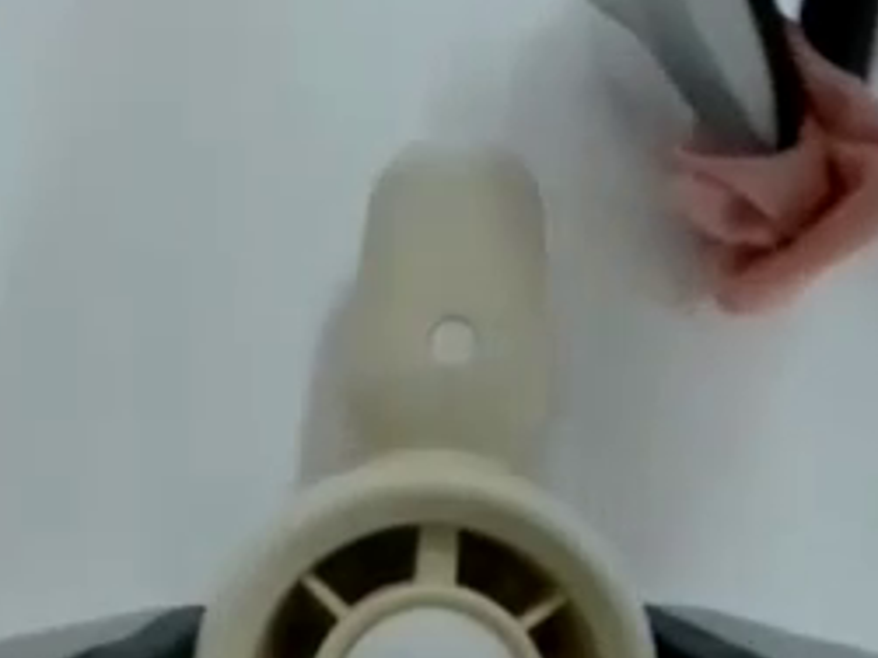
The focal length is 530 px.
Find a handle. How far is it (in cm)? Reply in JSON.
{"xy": [449, 337], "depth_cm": 10.2}
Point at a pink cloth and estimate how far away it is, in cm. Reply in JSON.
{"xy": [781, 218], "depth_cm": 9.9}
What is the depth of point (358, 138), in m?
0.150
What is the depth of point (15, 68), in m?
0.163
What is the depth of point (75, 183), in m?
0.144
